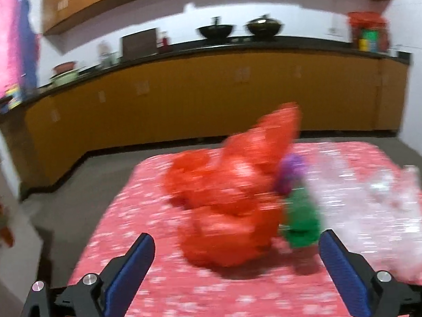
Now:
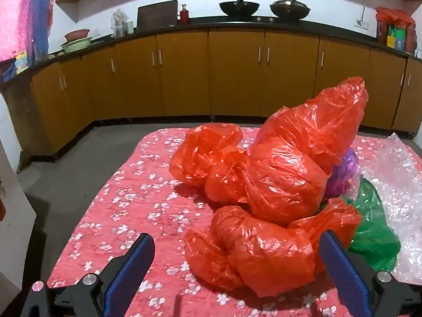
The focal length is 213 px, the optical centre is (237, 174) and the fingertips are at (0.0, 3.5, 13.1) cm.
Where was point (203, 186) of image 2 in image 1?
[187, 196]
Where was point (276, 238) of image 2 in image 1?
[230, 222]
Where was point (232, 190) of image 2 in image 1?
[206, 196]
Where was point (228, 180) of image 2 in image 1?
[203, 189]
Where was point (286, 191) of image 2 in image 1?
[239, 192]
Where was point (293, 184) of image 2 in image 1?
[244, 186]
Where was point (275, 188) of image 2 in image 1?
[232, 190]
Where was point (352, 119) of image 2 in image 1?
[286, 135]
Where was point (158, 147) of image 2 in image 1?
[151, 172]
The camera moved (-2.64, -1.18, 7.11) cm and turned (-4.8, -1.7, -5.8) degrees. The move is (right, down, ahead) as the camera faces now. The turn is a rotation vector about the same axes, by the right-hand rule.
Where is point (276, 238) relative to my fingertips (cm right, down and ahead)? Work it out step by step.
In image 1: (230, 222)
Lens distortion: small
Without the rotation = (230, 222) rotated by (4.8, 1.7, 5.8) degrees = (233, 203)
Shift in x = 233 - 276 = -43 px
Pixels from centre = 233 - 237 = -4 px
Depth = (focal length * move right - pixels from centre * move ahead) / shift = (213 * (-2.64) - (-4) * 7.11) / (-43) = (-562.32 - (-28.44)) / (-43) = -533.88 / (-43) = 12.4 cm
Right of the camera: about 2.4 cm
Down from the camera: about 3.9 cm
From the fingertips = (right, down, depth) - fingertips = (2.4, 3.9, 12.4) - (0.0, 3.5, 13.1) = (2.4, 0.4, -0.7) cm
Between the fingers? maybe
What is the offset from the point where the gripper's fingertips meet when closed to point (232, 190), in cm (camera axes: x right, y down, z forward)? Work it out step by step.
In image 1: (206, 196)
Lens distortion: small
Without the rotation = (206, 196) rotated by (4.8, 1.7, 5.8) degrees = (211, 175)
Shift in x = 211 - 232 = -21 px
Pixels from centre = 211 - 237 = -26 px
Depth = (focal length * move right - pixels from centre * move ahead) / shift = (213 * (-2.64) - (-26) * 7.11) / (-21) = (-562.32 - (-184.86)) / (-21) = -377.46 / (-21) = 18.0 cm
Right of the camera = (x - centre x) * depth / focal length = (232 - 237) * 18.0 / 213 = -0.4 cm
Down from the camera = (y - centre y) * depth / focal length = (190 - 174) * 18.0 / 213 = 1.4 cm
From the fingertips = (right, down, depth) - fingertips = (-0.4, 1.4, 18.0) - (0.0, 3.5, 13.1) = (-0.4, -2.1, 4.9) cm
Between the fingers? no
